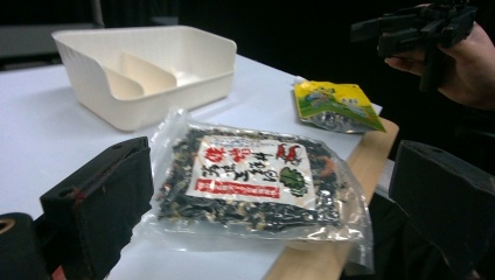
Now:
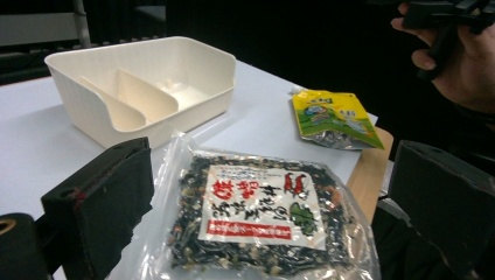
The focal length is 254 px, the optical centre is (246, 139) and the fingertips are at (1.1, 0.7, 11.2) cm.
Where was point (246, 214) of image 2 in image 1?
[236, 175]
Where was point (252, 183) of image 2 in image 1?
[244, 150]
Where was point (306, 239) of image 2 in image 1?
[295, 199]
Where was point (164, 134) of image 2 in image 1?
[162, 108]
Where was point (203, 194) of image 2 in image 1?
[195, 157]
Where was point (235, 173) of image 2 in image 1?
[228, 141]
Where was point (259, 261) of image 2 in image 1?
[245, 217]
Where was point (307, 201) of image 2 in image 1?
[299, 167]
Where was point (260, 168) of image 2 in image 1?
[254, 139]
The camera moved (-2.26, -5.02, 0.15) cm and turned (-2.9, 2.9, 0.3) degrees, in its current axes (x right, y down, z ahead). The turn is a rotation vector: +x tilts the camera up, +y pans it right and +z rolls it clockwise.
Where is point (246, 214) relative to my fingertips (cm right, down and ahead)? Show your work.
In image 1: (236, 175)
Lens distortion: small
With the camera's turn undone = (236, 175) rotated by (2.9, -2.9, -0.3) degrees = (223, 162)
Shift in y = 162 - 214 = -52 px
Pixels from centre = 162 - 139 = 23 px
Depth = (focal length * move down - pixels from centre * move ahead) / shift = (254 * (-5.02) - 23 * 0.15) / (-52) = (-1275.08 - 3.45) / (-52) = -1278.53 / (-52) = 24.6 cm
Right of the camera = (x - centre x) * depth / focal length = (246 - 246) * 24.6 / 254 = 0.0 cm
Down from the camera = (y - centre y) * depth / focal length = (214 - 139) * 24.6 / 254 = 7.3 cm
Offset = (right, down, depth) - fingertips = (0.0, 7.3, 24.6) - (1.1, 0.7, 11.2) = (-1.1, 6.6, 13.4) cm
Between the fingers? no
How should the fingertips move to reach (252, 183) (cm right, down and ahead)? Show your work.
In image 1: (244, 150)
Lens distortion: small
With the camera's turn undone = (244, 150) rotated by (2.9, -2.9, -0.3) degrees = (231, 137)
Shift in y = 137 - 183 = -46 px
Pixels from centre = 137 - 139 = -2 px
Depth = (focal length * move down - pixels from centre * move ahead) / shift = (254 * (-5.02) - (-2) * 0.15) / (-46) = (-1275.08 - (-0.3)) / (-46) = -1274.78 / (-46) = 27.7 cm
Right of the camera = (x - centre x) * depth / focal length = (252 - 246) * 27.7 / 254 = 0.7 cm
Down from the camera = (y - centre y) * depth / focal length = (183 - 139) * 27.7 / 254 = 4.8 cm
Offset = (right, down, depth) - fingertips = (0.7, 4.8, 27.7) - (1.1, 0.7, 11.2) = (-0.4, 4.1, 16.5) cm
Between the fingers? no
